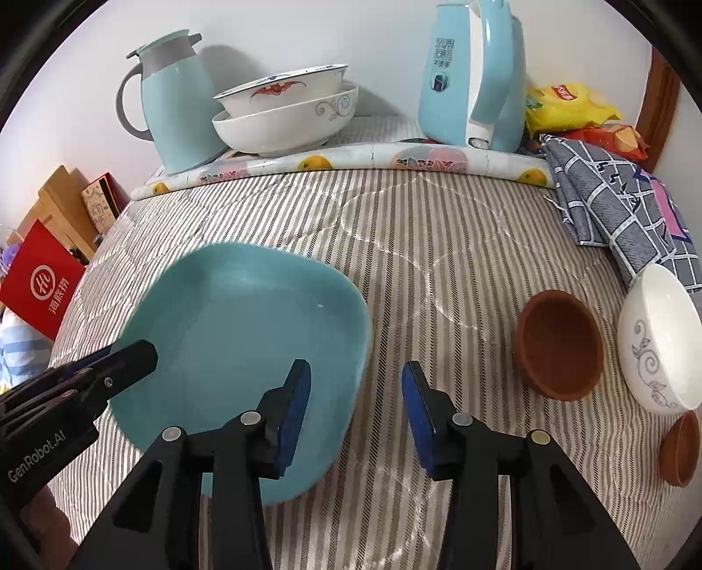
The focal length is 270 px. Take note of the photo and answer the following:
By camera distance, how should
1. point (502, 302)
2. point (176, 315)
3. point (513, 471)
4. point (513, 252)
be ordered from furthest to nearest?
point (513, 252) > point (502, 302) > point (176, 315) > point (513, 471)

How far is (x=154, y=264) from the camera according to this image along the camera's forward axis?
0.232 metres

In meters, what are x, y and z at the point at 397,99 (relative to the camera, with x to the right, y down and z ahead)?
(0.065, -0.326, 0.347)

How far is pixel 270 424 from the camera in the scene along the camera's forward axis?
0.243 ft

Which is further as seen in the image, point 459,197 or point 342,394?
point 459,197

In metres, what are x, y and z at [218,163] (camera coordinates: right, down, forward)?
(-0.183, -0.179, 0.288)

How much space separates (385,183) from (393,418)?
219 mm

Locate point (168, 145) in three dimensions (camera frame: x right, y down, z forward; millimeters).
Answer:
(-286, -234, 284)

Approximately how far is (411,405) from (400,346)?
73 mm

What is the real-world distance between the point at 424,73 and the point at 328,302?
31.5 cm

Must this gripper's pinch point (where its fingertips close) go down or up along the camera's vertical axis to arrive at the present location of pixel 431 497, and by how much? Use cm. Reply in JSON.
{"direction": "down", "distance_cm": 7.4}

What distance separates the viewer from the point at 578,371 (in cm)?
12.5

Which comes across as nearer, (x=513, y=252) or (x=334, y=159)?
(x=513, y=252)

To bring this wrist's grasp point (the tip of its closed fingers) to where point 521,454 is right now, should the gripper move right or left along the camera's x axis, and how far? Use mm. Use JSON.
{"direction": "right", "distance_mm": 47}

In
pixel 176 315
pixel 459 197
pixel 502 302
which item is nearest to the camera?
pixel 176 315

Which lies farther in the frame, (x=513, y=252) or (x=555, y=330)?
(x=513, y=252)

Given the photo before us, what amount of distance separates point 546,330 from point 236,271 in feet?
0.706

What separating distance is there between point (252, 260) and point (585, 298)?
0.267 metres

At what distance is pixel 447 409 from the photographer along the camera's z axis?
0.262 ft

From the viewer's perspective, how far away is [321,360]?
0.152 meters

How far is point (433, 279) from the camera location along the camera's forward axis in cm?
19.1

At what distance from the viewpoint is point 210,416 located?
131 mm

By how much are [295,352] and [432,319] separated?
3.57 inches

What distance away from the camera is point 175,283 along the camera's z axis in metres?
0.153

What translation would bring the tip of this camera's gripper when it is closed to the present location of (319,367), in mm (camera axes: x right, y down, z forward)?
(-23, 3, 21)

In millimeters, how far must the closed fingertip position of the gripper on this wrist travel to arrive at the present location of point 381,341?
45

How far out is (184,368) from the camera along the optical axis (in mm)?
143
